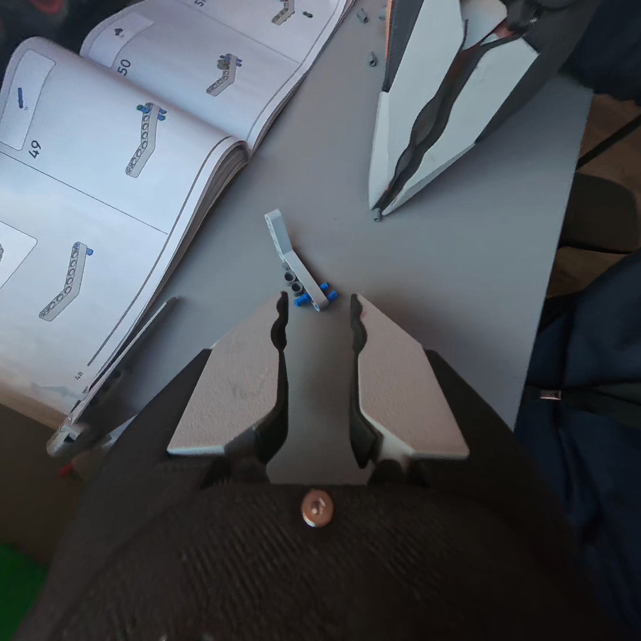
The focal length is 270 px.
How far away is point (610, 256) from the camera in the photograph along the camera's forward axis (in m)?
1.129

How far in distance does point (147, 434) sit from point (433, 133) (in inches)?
7.93

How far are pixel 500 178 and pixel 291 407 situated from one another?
240 mm

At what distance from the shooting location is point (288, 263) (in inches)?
6.70

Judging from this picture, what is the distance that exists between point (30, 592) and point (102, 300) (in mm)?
132

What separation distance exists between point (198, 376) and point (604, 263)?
5.421 feet

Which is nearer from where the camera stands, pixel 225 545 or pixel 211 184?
pixel 225 545

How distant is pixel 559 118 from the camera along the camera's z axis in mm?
242

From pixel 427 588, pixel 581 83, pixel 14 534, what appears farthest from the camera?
pixel 581 83

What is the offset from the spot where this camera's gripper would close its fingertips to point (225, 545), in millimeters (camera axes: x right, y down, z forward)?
(-16, 53, -107)

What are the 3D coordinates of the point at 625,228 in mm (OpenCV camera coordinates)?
(376, -114, 332)

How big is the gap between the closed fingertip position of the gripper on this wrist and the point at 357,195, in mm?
92

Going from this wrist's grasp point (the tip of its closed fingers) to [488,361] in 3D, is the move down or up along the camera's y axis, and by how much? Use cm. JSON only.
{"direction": "down", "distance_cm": 4.3}

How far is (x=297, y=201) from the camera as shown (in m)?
0.187

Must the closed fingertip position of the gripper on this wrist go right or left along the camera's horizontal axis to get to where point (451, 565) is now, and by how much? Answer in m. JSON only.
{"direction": "right", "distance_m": 0.021}

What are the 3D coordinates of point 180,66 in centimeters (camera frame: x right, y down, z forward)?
(-9.6, -17.4, 18.5)

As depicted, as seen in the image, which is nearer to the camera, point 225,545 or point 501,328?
point 225,545

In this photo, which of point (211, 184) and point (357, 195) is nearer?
point (211, 184)

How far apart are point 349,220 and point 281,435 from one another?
15.7cm

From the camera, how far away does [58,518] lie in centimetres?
13.2

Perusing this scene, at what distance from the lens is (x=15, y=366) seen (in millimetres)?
138

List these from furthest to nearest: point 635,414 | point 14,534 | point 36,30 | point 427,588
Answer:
point 635,414, point 36,30, point 14,534, point 427,588

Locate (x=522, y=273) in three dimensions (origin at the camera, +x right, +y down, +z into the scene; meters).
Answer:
(0.152, -0.035, 0.202)

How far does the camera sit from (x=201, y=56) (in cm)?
19.1

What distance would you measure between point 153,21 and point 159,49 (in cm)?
3.0

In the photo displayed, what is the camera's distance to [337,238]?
0.611 feet

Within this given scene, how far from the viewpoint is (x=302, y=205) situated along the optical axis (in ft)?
0.615
